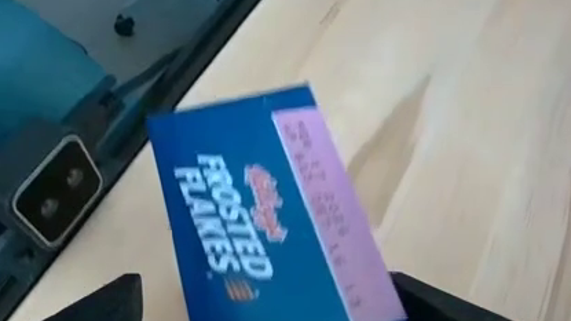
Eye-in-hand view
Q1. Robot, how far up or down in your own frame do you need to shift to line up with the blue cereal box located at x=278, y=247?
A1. Approximately 17 mm up.

